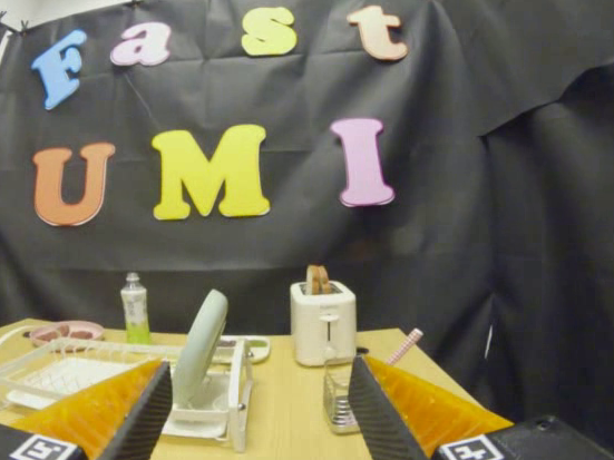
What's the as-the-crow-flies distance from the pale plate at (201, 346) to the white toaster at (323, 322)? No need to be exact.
The white toaster at (323, 322) lies at a distance from the pale plate at (201, 346) of about 33 centimetres.
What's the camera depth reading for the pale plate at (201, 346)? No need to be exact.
By my estimate, the pale plate at (201, 346) is 39 centimetres from the camera.
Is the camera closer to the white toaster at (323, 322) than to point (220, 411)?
no
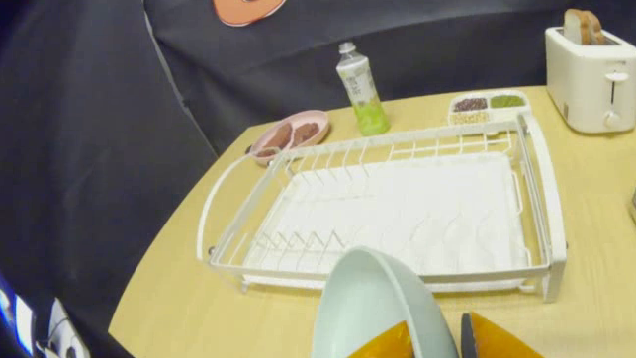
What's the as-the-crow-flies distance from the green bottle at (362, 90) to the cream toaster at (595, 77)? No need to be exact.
The cream toaster at (595, 77) lies at a distance from the green bottle at (362, 90) of about 41 centimetres.
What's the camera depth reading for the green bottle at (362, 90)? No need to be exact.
By my estimate, the green bottle at (362, 90) is 58 centimetres from the camera.
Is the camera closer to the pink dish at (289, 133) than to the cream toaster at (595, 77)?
no
